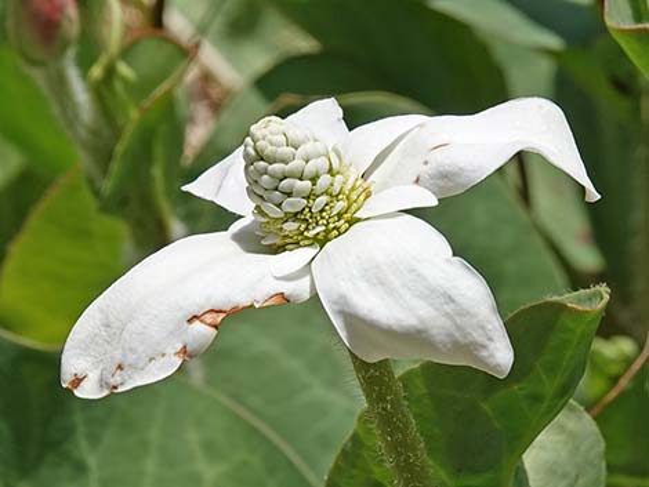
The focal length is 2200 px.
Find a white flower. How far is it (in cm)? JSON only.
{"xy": [326, 243], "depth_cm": 15.4}
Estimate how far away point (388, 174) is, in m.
0.16
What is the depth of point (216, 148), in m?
0.25
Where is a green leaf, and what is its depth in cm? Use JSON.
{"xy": [488, 403], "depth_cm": 16.6}
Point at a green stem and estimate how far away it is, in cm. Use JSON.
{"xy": [79, 113], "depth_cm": 23.2}
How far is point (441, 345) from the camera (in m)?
0.14
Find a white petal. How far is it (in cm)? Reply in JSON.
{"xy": [169, 312], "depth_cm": 15.0}
